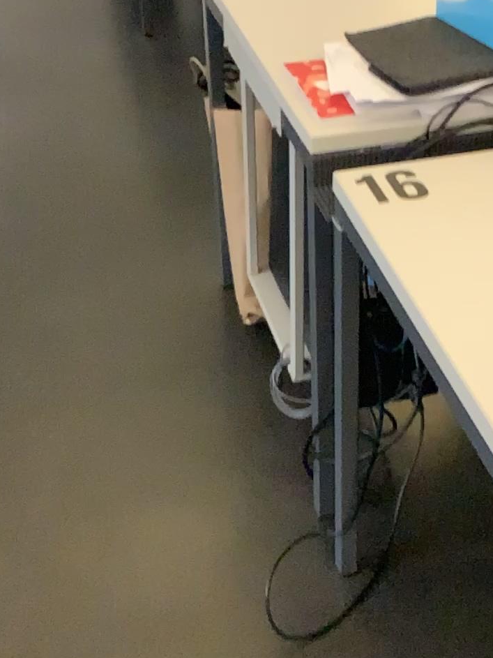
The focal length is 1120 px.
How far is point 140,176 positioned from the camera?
3.02 metres

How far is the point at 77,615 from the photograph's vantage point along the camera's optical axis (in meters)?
1.81

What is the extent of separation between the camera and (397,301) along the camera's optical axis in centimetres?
121

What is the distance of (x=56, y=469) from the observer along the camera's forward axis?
2098 millimetres

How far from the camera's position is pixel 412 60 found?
5.23 feet

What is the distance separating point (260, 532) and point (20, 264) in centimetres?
106

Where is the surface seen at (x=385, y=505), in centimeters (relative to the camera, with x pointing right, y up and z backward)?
(24, -31, -194)

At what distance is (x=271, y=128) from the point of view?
1.70 metres

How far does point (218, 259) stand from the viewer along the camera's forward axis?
2644mm

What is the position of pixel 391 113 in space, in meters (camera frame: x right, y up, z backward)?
(0.20, 0.30, -1.53)

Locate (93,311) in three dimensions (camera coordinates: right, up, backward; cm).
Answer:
(-34, 4, -251)

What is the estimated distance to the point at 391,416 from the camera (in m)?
1.89

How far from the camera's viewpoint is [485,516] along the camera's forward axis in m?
1.92
